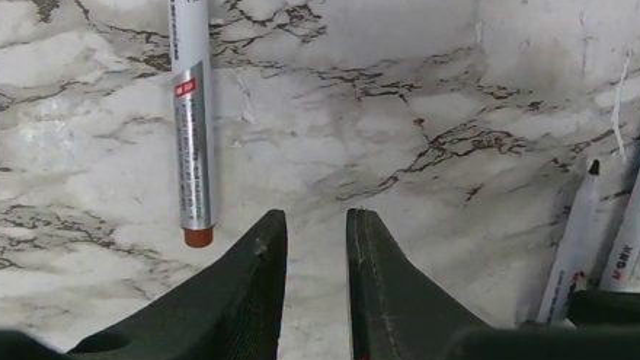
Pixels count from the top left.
Query: hand lined up w/ the blue-capped pen at pixel x=191, y=63 to within 2.5 centimeters? (yes/no)
Result: No.
Query: How far ahead of the fingertips is the blue-capped pen at pixel x=191, y=63, measured along the gripper's pointing direction? I need it in centimetres.
Result: 4.3 centimeters from the fingertips.
